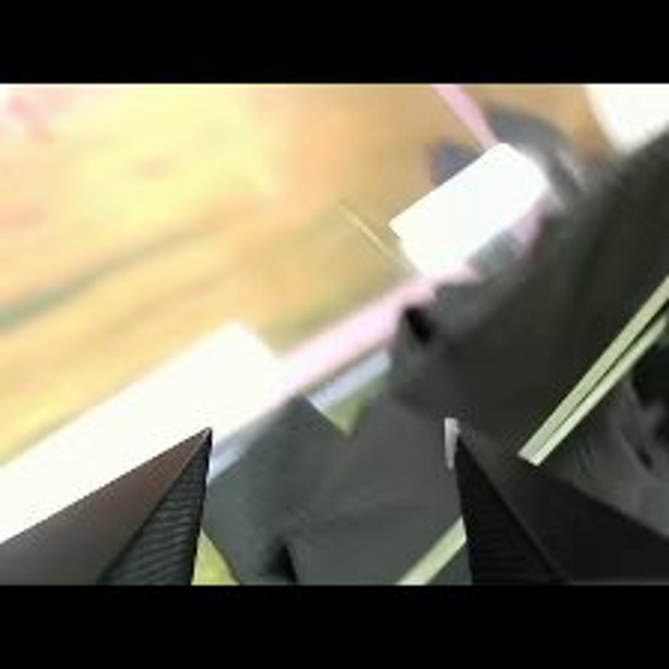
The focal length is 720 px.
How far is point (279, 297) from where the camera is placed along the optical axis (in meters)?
0.50

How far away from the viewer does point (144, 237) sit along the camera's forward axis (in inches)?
19.81

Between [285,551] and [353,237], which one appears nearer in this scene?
[285,551]

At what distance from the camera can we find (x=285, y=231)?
1.762ft

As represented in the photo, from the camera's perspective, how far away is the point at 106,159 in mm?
534

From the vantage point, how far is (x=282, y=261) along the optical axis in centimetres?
52.0

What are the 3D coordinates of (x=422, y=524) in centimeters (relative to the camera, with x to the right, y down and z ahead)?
(6.2, 10.0, 40.3)

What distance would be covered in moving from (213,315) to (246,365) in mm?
44

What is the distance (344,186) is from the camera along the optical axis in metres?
0.58

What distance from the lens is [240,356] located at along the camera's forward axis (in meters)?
0.47

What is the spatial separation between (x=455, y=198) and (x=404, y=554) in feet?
1.06

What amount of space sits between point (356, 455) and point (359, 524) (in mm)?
44

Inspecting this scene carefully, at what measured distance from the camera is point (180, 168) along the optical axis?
0.55 m

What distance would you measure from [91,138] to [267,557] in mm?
340

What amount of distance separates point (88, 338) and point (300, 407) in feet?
0.46

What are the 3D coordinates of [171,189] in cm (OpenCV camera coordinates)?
(-10.4, -11.7, 53.3)

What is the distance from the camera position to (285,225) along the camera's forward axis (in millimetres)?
541

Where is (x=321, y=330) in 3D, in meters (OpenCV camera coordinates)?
(0.006, -0.011, 0.492)

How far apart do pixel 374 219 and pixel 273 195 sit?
0.269 ft
